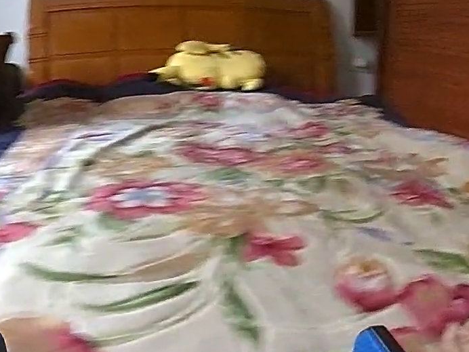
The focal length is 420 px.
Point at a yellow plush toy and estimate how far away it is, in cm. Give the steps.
Position in the image: (198, 64)
Edges: (167, 60), (264, 72)
Size in pixels = √((264 − 167)² + (72 − 60)²) = 98 px
True size ≈ 37.2 cm
Distance from the camera = focal length × true size / size in pixels = 420 × 37.2 / 98 = 159.4 cm
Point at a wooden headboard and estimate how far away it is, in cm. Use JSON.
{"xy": [100, 36], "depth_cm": 162.0}
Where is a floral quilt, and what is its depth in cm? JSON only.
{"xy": [179, 266], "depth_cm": 46.8}
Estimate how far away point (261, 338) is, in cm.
36.1
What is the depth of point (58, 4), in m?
1.568
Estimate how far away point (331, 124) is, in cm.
119.9
